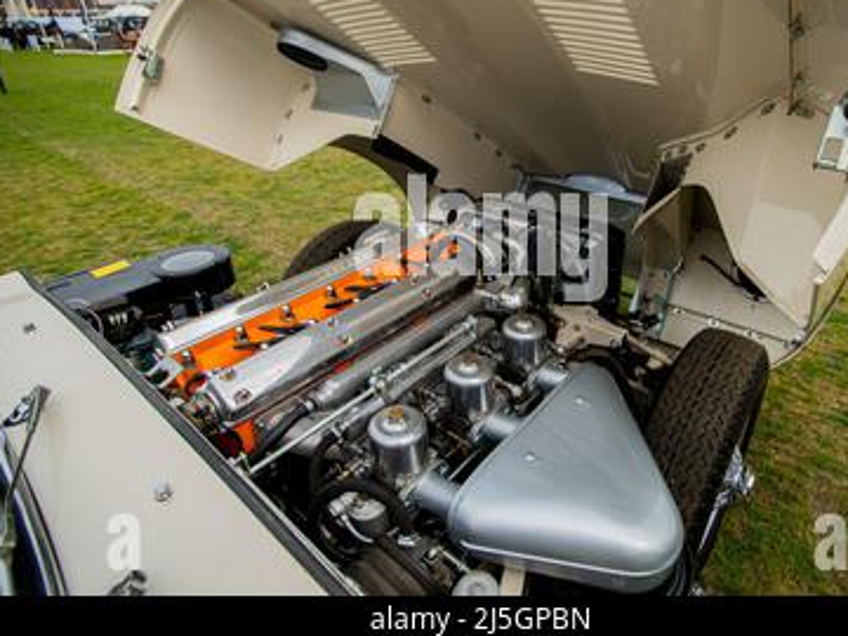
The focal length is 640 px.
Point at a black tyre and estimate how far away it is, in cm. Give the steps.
Position in the image: (705, 425)
Opposite edges: (696, 568), (721, 330)
Size in the image = √((721 − 696)² + (568 − 330)²) = 239 px
True size ≈ 49.7 cm
Depth = focal length × true size ÷ size in the image = 640 × 49.7 ÷ 239 = 133.1 cm
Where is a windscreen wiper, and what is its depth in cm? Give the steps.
Position in the image: (27, 420)
Opposite edges: (10, 587), (36, 385)
Size in the image = √((36 − 10)² + (587 − 385)²) = 204 px
True size ≈ 32.6 cm
Depth = focal length × true size ÷ size in the image = 640 × 32.6 ÷ 204 = 102.3 cm
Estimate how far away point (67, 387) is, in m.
1.10
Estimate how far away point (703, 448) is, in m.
1.26
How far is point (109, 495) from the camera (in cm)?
90.4
